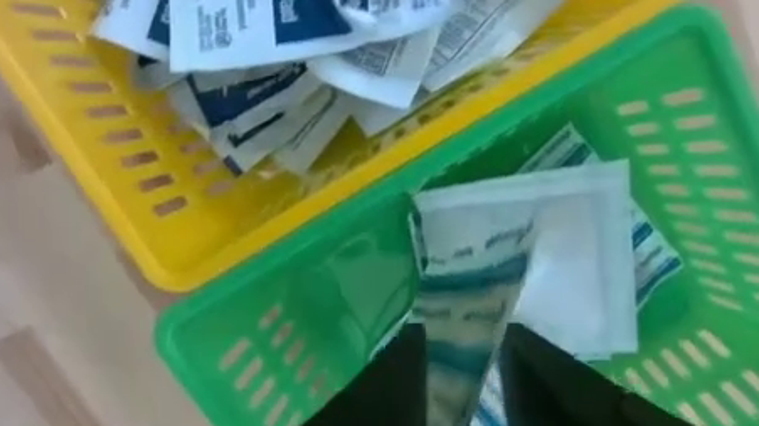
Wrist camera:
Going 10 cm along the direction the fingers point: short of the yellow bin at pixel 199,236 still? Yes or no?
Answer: No
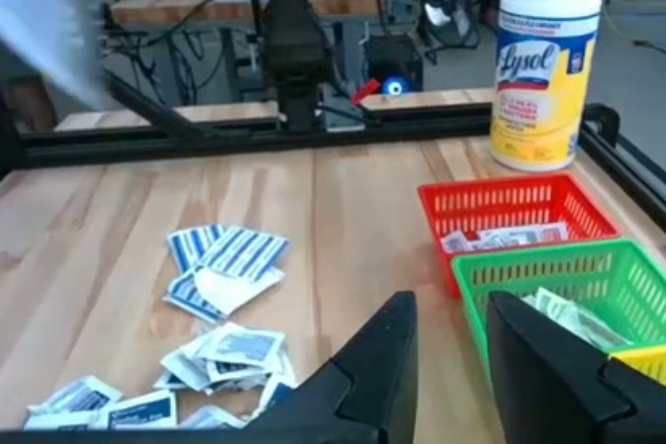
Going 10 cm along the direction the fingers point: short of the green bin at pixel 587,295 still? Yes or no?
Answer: Yes
